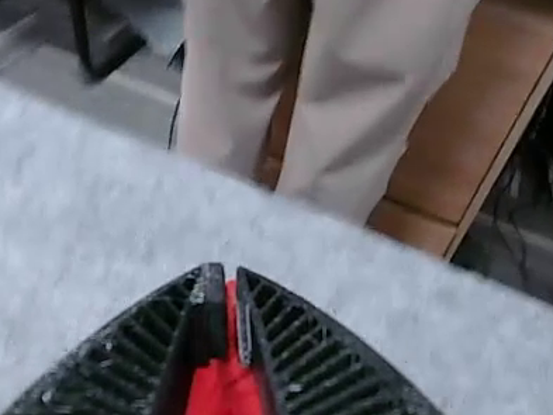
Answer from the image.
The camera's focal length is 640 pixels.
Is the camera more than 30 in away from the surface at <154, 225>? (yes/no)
no
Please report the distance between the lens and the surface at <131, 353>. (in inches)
From the lens, the surface at <131, 353> is about 4.1 in away.
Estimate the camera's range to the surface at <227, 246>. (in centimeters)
The surface at <227, 246> has a depth from the camera of 32.9 cm.
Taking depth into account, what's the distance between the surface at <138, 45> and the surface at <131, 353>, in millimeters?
The estimated distance from the surface at <131, 353> to the surface at <138, 45> is 1914 mm.
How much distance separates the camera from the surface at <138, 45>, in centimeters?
Measured from the camera, the surface at <138, 45> is 190.4 cm away.
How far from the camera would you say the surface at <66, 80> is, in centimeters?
Seen from the camera, the surface at <66, 80> lies at a depth of 173.3 cm.
